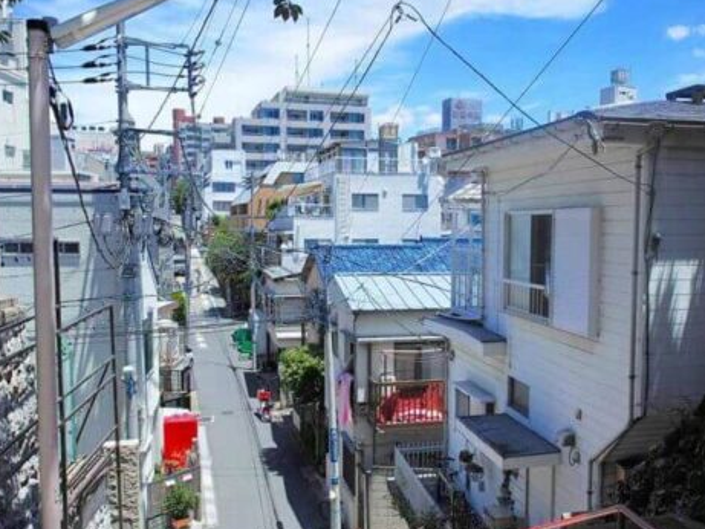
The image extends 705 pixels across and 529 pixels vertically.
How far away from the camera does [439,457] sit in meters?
16.4

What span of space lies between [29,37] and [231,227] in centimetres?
6046

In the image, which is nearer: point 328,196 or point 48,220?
point 48,220

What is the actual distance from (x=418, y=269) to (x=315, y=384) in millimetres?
5429

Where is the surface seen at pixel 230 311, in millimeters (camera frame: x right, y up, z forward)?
(-8844, -3440, 52811)

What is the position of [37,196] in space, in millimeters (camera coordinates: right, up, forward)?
(-1413, 303, 3336)

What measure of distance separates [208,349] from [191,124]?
2135 centimetres

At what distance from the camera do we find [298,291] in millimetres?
32948

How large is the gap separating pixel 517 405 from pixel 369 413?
776 cm

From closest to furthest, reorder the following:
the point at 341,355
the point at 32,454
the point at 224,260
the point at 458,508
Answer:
the point at 32,454, the point at 458,508, the point at 341,355, the point at 224,260

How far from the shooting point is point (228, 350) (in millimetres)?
41244

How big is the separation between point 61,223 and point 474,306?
10.4 meters

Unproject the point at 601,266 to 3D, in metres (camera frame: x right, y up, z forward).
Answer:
(3.29, -0.03, 9.25)

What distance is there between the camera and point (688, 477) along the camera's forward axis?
7048mm

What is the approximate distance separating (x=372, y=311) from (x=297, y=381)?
6593 millimetres

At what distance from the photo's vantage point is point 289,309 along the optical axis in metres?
34.3

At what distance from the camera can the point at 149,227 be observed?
1790cm

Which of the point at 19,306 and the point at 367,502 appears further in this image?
the point at 367,502

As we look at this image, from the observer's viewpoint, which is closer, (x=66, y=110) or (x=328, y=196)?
(x=66, y=110)

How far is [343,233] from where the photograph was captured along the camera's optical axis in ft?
124

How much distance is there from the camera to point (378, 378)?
19143 millimetres

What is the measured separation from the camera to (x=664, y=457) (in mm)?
7897

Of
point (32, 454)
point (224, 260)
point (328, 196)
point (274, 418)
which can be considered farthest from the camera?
point (224, 260)
